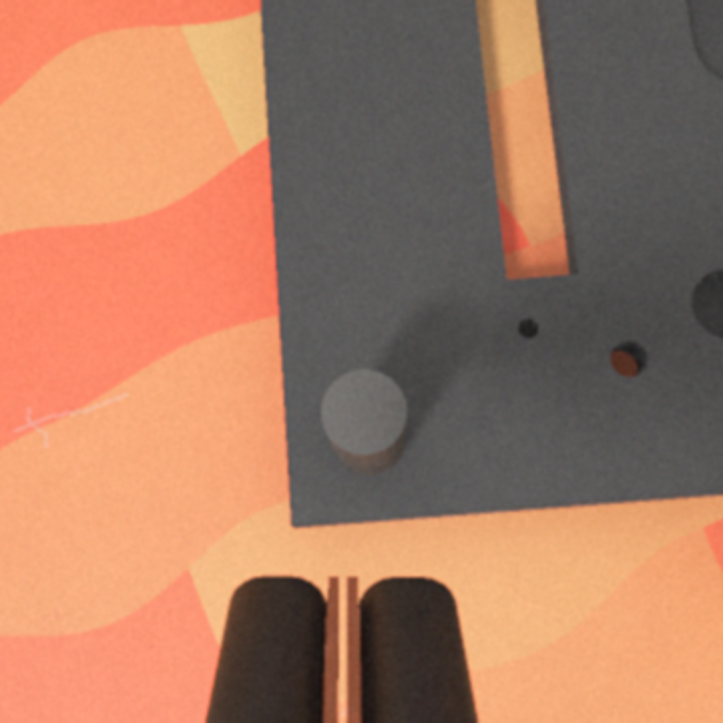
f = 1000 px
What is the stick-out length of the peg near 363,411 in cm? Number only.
3
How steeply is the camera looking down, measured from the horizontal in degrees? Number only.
78
